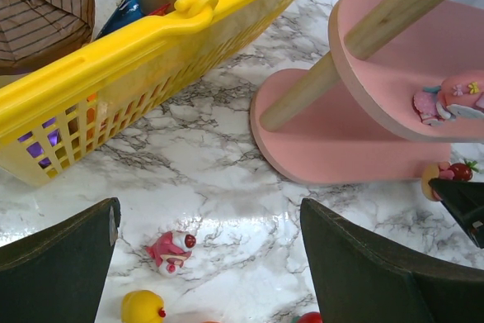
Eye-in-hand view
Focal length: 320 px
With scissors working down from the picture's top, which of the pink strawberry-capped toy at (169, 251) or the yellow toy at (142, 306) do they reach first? The pink strawberry-capped toy
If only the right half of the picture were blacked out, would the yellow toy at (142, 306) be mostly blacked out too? No
